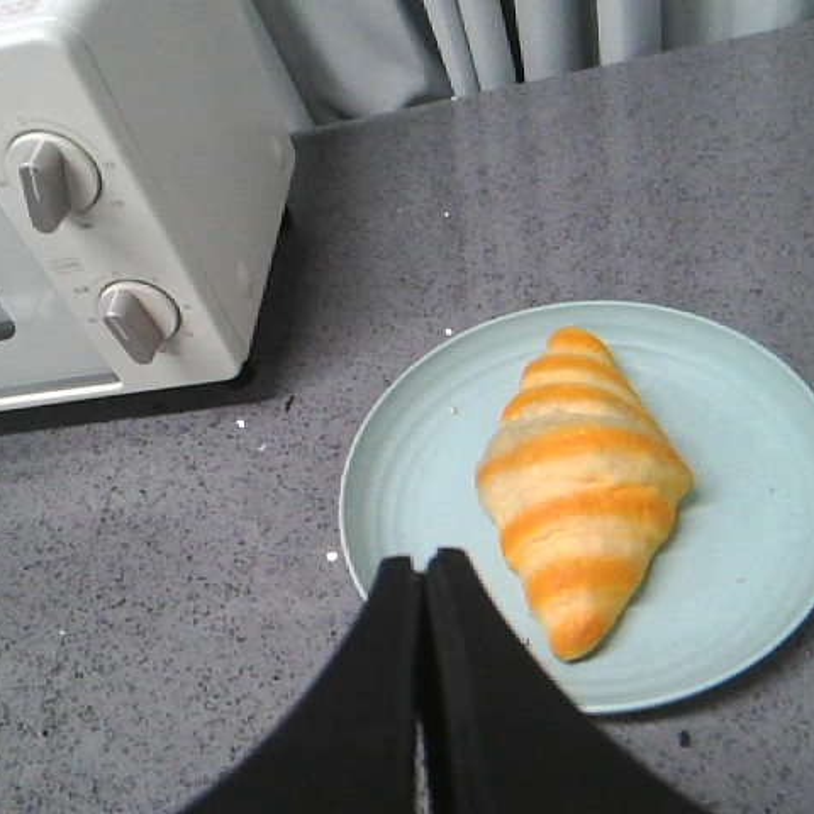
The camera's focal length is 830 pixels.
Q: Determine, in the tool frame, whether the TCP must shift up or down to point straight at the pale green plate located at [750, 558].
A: To aim directly at the pale green plate located at [750, 558], the end effector must shift, in its own frame, down.
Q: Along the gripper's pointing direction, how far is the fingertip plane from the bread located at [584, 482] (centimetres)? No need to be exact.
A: The approach depth from the fingertips to the bread located at [584, 482] is about 18 centimetres.
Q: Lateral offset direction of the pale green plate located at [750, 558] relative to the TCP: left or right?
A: For alignment with the pale green plate located at [750, 558], the direction of travel is right.
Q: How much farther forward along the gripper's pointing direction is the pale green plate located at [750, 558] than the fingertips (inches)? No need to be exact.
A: Counting only the direction the gripper points, the pale green plate located at [750, 558] is ahead of the jaw tips by 7 inches.
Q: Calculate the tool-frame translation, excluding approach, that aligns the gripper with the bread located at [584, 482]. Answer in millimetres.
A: To line the gripper up with the bread located at [584, 482] in its own frame, it should move 59 millimetres right and 70 millimetres down.
